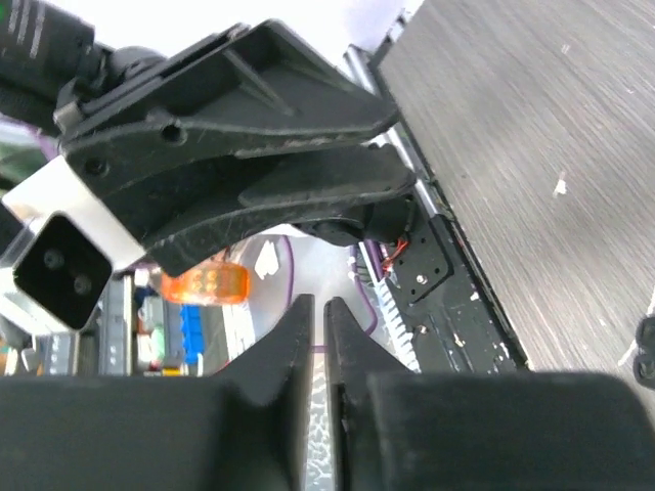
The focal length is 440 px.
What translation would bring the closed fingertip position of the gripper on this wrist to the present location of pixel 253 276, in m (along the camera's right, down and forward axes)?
(-0.139, 0.040, 0.701)

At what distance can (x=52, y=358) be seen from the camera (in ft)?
10.375

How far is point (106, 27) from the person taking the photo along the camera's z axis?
1.843 ft

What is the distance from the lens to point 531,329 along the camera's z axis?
371mm

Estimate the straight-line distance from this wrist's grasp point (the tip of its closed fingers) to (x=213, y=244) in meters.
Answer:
0.071

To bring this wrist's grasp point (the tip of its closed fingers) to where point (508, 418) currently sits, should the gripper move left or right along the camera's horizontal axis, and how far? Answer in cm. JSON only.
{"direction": "right", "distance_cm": 1.7}

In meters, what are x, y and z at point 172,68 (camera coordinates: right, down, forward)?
(-0.064, -0.073, 0.183)

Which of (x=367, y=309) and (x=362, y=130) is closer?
(x=362, y=130)

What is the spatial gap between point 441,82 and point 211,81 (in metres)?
0.386

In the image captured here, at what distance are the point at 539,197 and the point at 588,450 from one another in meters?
0.391

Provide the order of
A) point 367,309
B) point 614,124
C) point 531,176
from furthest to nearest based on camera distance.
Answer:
1. point 367,309
2. point 531,176
3. point 614,124

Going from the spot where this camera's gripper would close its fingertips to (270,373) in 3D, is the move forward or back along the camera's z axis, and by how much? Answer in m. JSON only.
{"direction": "back", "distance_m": 0.069}

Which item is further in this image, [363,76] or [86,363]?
[86,363]

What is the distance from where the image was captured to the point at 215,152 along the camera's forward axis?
164mm

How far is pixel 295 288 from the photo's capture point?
28.07 inches

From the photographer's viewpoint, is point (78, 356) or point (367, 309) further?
point (78, 356)

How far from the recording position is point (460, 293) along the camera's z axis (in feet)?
1.438

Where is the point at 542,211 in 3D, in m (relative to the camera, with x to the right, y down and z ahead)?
(0.184, -0.029, 0.377)

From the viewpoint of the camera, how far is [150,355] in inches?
138.76

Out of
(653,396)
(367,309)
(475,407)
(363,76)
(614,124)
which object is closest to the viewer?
(475,407)

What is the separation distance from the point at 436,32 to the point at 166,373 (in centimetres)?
355.1

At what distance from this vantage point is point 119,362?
3.412 metres

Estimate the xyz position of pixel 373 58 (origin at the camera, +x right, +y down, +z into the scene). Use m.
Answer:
(0.066, -0.271, 0.643)

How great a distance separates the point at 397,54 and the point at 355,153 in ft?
1.498

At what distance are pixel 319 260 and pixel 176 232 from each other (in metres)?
0.477

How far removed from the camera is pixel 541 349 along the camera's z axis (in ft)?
1.186

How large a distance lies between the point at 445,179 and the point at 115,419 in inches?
18.67
